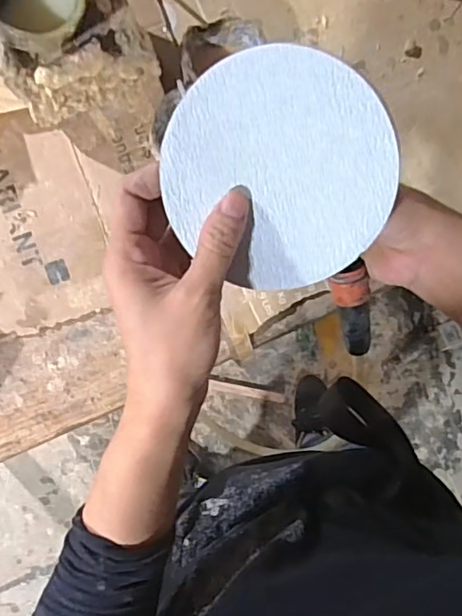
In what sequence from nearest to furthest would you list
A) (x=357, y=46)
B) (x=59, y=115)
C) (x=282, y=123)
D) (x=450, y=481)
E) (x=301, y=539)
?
1. (x=282, y=123)
2. (x=301, y=539)
3. (x=59, y=115)
4. (x=357, y=46)
5. (x=450, y=481)

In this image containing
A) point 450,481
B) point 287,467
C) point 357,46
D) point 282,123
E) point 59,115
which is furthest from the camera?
point 450,481

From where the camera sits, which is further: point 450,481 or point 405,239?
point 450,481

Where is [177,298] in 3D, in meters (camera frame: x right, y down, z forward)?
(-0.027, -0.004, 0.291)

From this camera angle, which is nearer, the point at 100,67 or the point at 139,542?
the point at 139,542

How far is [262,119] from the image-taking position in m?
0.297

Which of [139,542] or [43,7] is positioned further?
[43,7]

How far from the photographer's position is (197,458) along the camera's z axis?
52.24 inches

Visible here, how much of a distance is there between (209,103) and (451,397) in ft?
3.985

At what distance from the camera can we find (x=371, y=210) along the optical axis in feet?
1.004

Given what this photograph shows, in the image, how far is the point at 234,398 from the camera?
1355 millimetres

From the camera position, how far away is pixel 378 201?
303mm

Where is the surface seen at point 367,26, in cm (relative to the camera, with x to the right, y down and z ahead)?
(14.2, -29.0, 61.2)

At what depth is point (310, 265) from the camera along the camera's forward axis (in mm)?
324

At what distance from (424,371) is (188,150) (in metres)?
1.174

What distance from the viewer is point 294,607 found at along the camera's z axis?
0.249m

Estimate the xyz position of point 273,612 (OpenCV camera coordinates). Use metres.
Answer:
(0.020, 0.143, 0.251)

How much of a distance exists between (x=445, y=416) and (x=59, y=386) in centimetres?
104.5

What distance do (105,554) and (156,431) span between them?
0.075 meters

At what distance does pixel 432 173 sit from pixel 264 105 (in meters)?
0.356

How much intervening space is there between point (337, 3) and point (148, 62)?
0.260m

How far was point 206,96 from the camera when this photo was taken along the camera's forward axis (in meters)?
0.295

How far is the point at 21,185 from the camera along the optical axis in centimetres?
60.0
